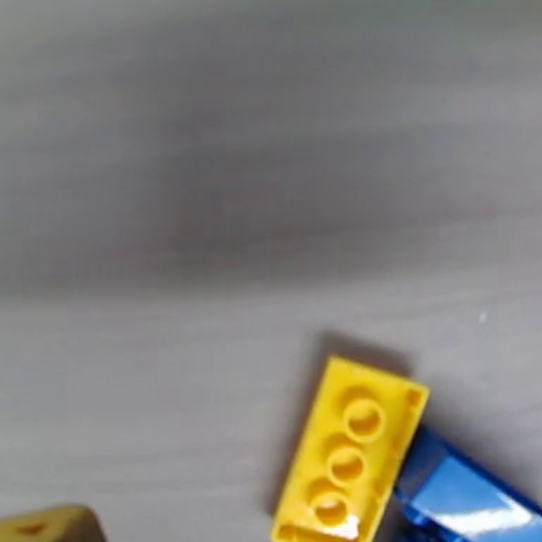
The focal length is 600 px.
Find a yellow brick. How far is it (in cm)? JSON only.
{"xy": [349, 458], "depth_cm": 18.1}
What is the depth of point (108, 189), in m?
0.178
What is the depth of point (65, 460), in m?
0.177
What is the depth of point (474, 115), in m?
0.192
